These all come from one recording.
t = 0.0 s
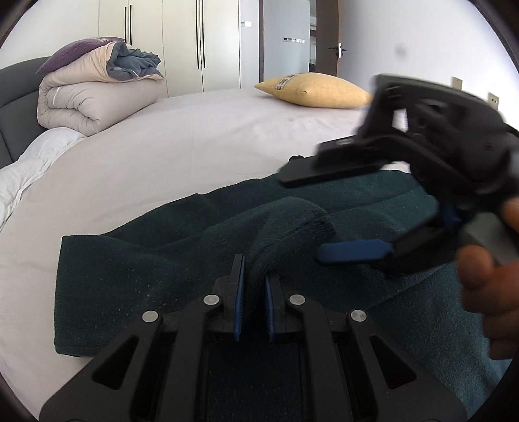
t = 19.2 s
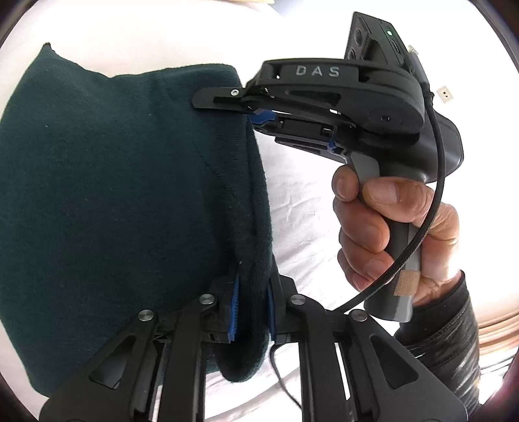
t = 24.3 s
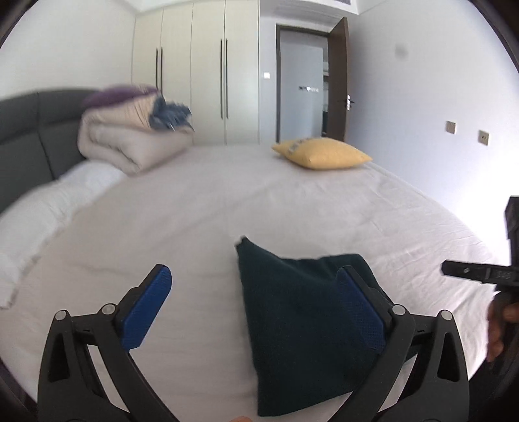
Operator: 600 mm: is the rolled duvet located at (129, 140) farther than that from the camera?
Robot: yep
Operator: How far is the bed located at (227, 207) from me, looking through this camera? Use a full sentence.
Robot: From the viewpoint of this photo, the bed located at (227, 207) is 663 mm away.
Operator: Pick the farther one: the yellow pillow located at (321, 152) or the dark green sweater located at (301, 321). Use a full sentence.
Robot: In this photo, of the yellow pillow located at (321, 152) and the dark green sweater located at (301, 321), the more distant one is the yellow pillow.
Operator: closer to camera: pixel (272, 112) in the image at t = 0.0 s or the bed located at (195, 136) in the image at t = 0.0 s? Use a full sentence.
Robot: Between pixel (272, 112) in the image at t = 0.0 s and the bed located at (195, 136) in the image at t = 0.0 s, the one more in the foreground is the bed located at (195, 136) in the image at t = 0.0 s.
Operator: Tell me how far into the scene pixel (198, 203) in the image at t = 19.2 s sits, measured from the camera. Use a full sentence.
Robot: Seen from the camera, pixel (198, 203) in the image at t = 19.2 s lies at a depth of 127 mm.
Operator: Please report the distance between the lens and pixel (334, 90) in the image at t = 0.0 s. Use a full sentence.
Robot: In camera coordinates, pixel (334, 90) in the image at t = 0.0 s has a depth of 648 mm.
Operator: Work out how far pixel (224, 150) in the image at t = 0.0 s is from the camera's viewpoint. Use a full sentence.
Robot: Measured from the camera, pixel (224, 150) in the image at t = 0.0 s is 358 mm away.
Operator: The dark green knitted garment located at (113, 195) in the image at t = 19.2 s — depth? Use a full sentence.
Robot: Seen from the camera, the dark green knitted garment located at (113, 195) in the image at t = 19.2 s lies at a depth of 110 mm.
